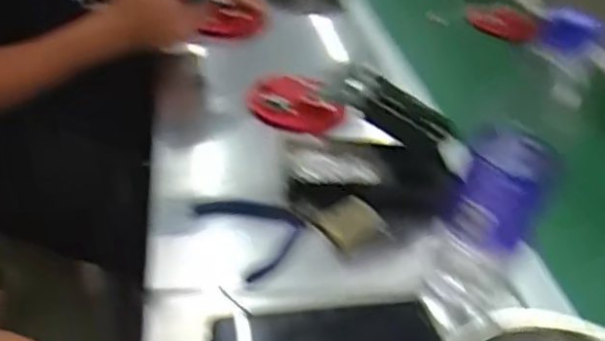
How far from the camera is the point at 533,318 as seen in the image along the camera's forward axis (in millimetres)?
439

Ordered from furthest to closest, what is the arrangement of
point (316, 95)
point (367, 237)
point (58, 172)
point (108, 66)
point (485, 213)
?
point (58, 172) > point (108, 66) > point (316, 95) > point (367, 237) > point (485, 213)

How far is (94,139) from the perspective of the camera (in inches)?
35.01

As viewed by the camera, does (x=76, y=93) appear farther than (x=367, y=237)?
Yes

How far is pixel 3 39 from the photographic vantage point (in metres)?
0.74

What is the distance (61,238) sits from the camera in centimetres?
98.5

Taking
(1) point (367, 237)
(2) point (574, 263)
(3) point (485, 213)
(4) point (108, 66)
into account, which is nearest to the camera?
(3) point (485, 213)

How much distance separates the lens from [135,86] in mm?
835

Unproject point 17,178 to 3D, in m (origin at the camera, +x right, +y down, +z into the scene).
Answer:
(-0.463, 0.013, 0.955)

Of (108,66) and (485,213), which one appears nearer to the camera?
(485,213)

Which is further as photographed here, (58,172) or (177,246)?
(58,172)

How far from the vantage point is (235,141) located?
798 millimetres

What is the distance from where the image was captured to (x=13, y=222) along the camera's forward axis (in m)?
0.97

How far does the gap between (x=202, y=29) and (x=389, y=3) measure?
44.9 cm

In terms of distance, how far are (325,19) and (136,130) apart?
18.64 inches

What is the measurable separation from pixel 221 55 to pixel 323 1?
0.23 metres

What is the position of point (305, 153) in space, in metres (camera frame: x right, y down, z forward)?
(0.002, -0.017, 0.618)

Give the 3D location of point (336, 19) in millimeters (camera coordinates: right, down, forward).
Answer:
(63, -289, 1201)

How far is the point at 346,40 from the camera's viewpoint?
126.5cm

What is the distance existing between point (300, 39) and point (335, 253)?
749 mm

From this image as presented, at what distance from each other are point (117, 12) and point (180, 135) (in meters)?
0.20

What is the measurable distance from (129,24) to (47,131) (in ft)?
0.65

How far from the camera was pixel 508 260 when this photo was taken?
1.585 ft
